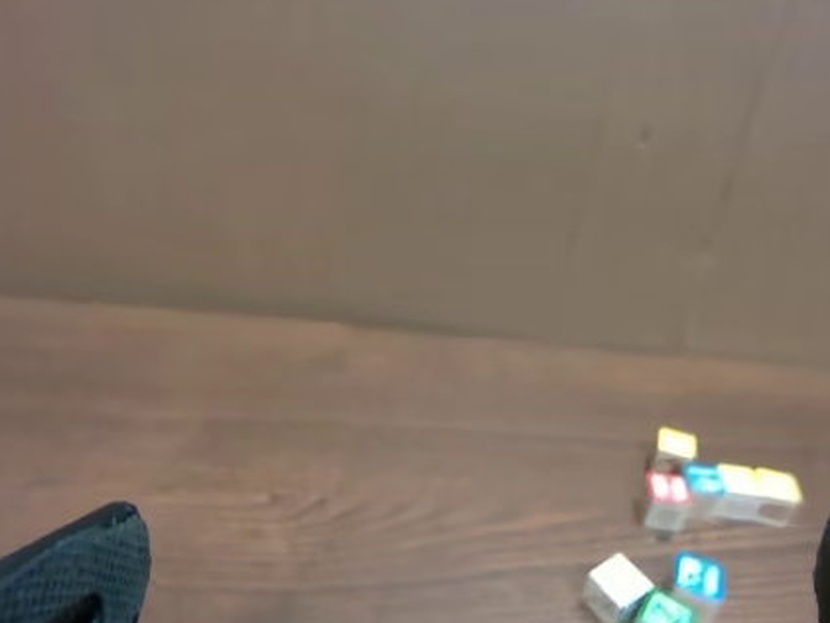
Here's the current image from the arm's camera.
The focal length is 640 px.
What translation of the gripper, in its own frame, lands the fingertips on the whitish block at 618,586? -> 9.2 centimeters to the right; 26.3 centimeters down; 21.8 centimeters forward
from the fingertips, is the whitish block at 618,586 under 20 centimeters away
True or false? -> false
